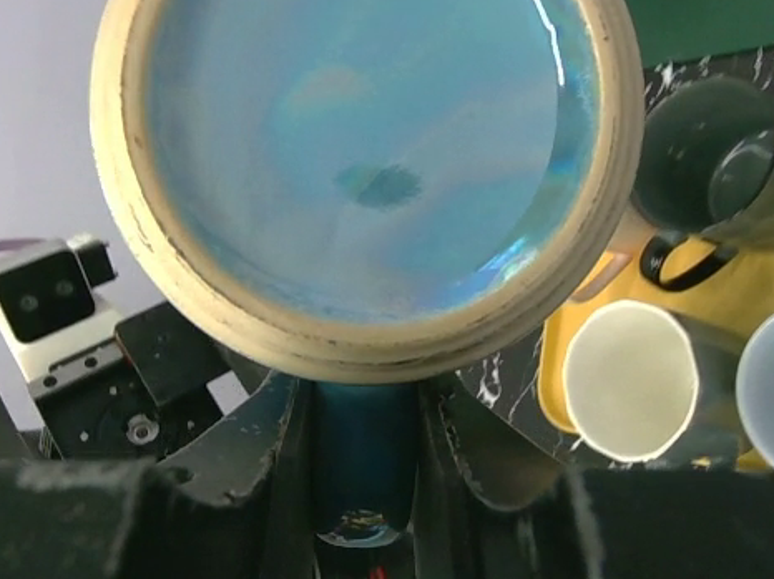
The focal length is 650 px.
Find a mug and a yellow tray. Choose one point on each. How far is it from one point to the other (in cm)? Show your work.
Mug: pixel (711, 178), depth ≈ 42.1 cm
Yellow tray: pixel (759, 282), depth ≈ 39.9 cm
Offset across the image ≈ 7.0 cm
Depth offset = 42.1 − 39.9 = 2.2 cm
Straight-line distance = √(offset across the image² + depth offset²) = √(7.0² + 2.2²) = 7.3 cm
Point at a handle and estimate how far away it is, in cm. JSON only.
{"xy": [660, 246], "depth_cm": 37.4}
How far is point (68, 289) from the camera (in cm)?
33.4
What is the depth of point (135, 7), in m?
0.085
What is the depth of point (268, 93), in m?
0.087
